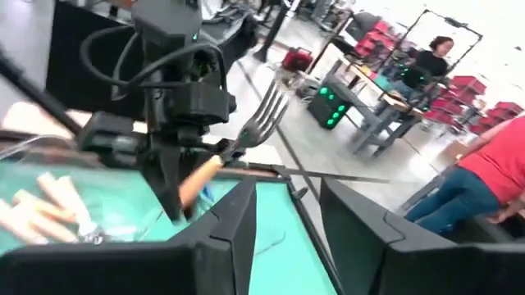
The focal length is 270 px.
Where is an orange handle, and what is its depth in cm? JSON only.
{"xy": [203, 174], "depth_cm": 28.5}
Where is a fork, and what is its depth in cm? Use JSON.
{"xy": [257, 129], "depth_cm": 32.7}
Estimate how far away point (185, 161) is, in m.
0.304
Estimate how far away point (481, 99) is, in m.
4.373
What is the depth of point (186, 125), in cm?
29.4
